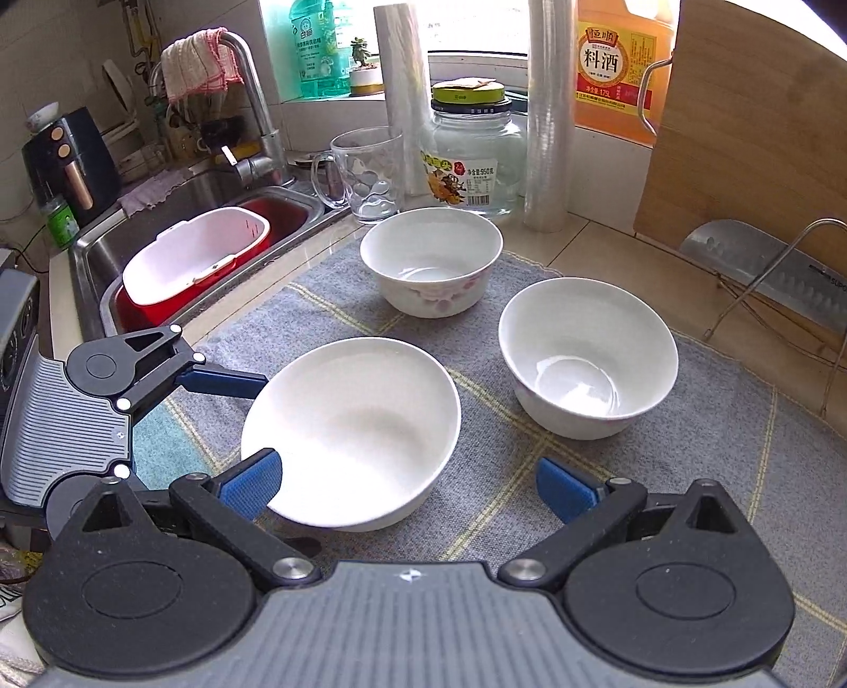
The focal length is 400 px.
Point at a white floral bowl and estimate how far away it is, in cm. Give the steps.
Pixel: (430, 259)
Opposite edges: (365, 263), (493, 263)
Size in pixels = 493 − 365 = 128 px
Physical size ≈ 9.9 cm
Depth = focal length × physical size ÷ size in pixels = 400 × 9.9 ÷ 128 = 30.9 cm
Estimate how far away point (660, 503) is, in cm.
7.4
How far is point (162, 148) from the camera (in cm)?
81.4
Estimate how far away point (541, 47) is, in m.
0.25
